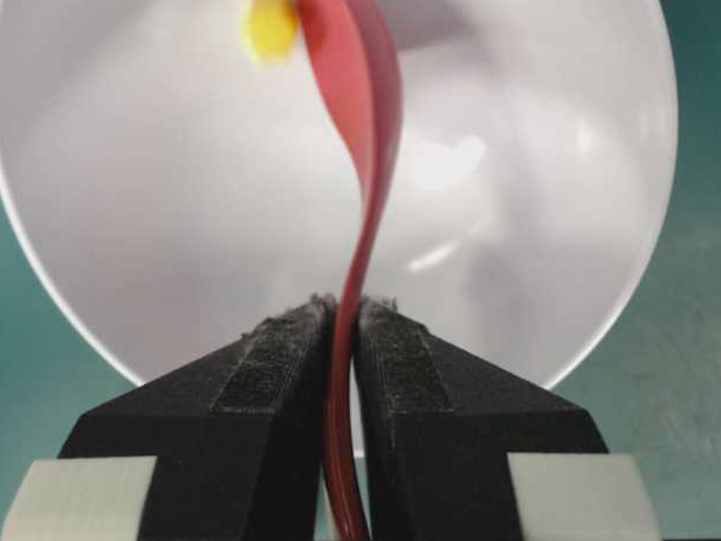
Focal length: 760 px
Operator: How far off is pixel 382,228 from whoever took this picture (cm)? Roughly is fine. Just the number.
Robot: 22
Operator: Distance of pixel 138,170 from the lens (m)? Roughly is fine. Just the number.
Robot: 0.20
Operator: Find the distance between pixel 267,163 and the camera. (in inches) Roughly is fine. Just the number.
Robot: 9
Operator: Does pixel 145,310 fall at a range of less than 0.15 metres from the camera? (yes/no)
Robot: No.
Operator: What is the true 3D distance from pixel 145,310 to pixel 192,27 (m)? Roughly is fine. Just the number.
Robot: 0.07
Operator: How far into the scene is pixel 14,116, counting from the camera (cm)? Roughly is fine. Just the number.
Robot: 18
